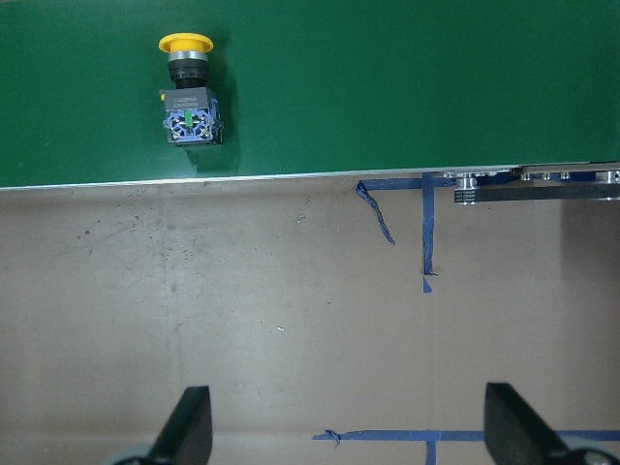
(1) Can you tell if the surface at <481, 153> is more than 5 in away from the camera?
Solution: yes
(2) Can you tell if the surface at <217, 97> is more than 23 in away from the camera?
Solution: no
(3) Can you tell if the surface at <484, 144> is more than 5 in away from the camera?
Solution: yes
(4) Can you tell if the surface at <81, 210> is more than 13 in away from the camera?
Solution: yes
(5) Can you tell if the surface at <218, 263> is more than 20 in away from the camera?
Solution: no
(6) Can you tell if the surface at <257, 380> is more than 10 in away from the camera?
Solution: yes
